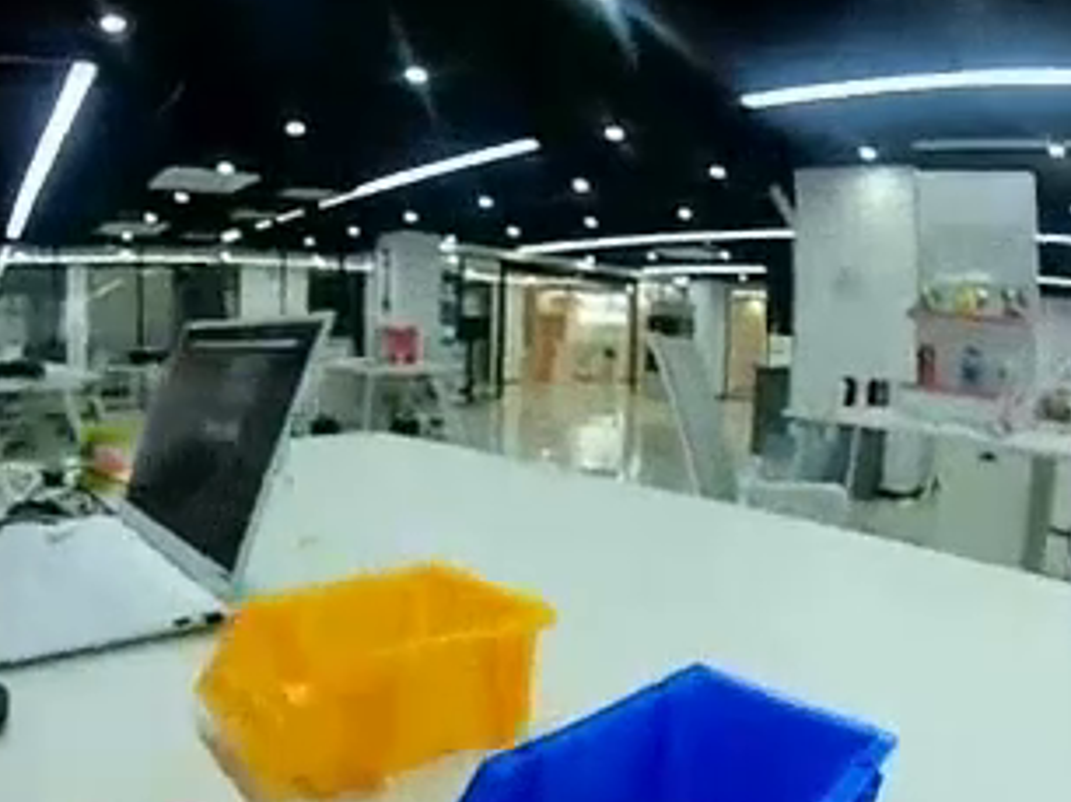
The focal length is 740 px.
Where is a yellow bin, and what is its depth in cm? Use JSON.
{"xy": [348, 681], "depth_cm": 33.9}
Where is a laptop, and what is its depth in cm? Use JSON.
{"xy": [138, 572], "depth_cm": 63.5}
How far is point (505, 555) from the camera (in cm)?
78.9
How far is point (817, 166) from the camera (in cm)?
445.2
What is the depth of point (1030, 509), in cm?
225.2
